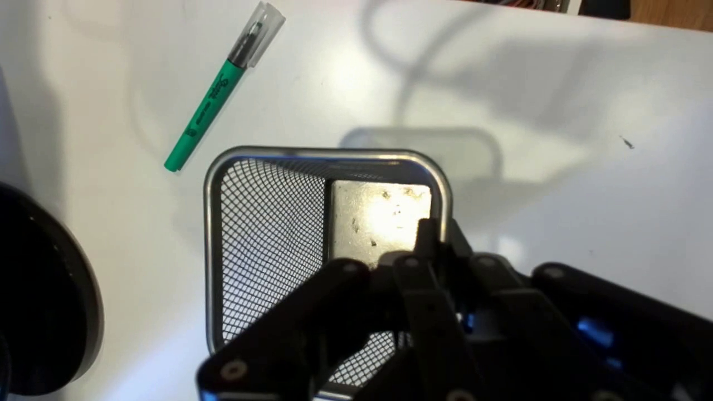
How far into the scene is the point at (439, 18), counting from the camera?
The estimated depth of the point at (439, 18) from the camera is 9.5in.
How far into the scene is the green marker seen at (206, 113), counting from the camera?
The estimated depth of the green marker seen at (206, 113) from the camera is 10.9in.
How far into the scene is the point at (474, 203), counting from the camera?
The estimated depth of the point at (474, 203) from the camera is 10.5in.
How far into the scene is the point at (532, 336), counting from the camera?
The estimated depth of the point at (532, 336) from the camera is 3.5in.
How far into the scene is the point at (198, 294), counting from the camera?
The estimated depth of the point at (198, 294) from the camera is 13.0in.
